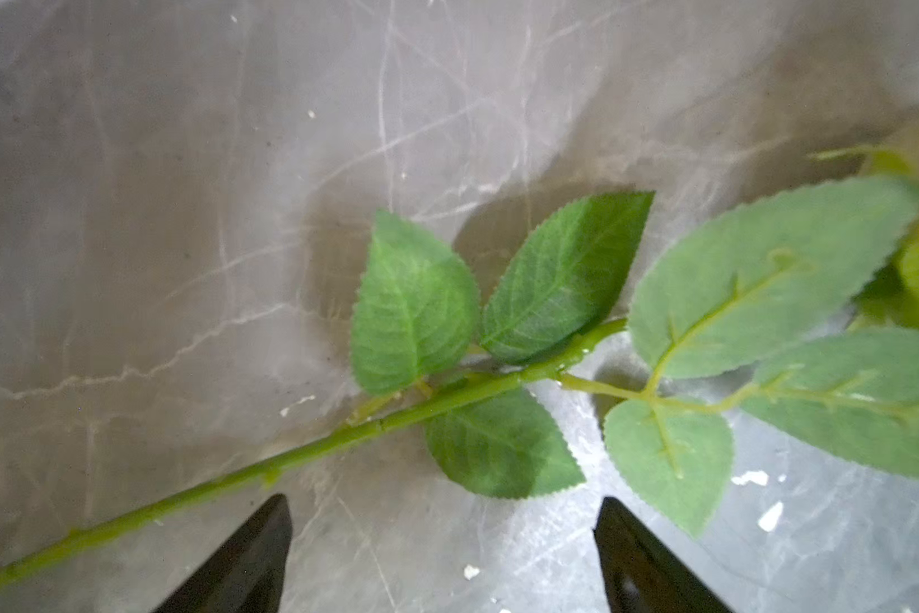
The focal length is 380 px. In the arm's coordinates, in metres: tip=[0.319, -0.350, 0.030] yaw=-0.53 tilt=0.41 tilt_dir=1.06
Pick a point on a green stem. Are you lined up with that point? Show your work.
Green stem: pixel (484, 388)
Where the gripper would land: (438, 475)
Offset right in the picture ≈ 0.014 m
Offset up in the picture ≈ 0.026 m
Picture right, in the arm's axes = (cos(yaw), sin(yaw)) = (cos(-0.53), sin(-0.53)) = (0.863, -0.506)
Picture up, in the arm's axes = (-sin(yaw), cos(yaw)) = (0.506, 0.863)
Move = offset right · picture right + offset up · picture up = 0.014 · (0.863, -0.506) + 0.026 · (0.506, 0.863) = (0.025, 0.015) m
Goal = tip + move = (0.319, -0.350) + (0.025, 0.015) = (0.344, -0.335) m
Length of the move = √(0.025² + 0.015²) = 0.029 m
Lined up (within 0.02 m)? 0.029 ≥ 0.02, so no
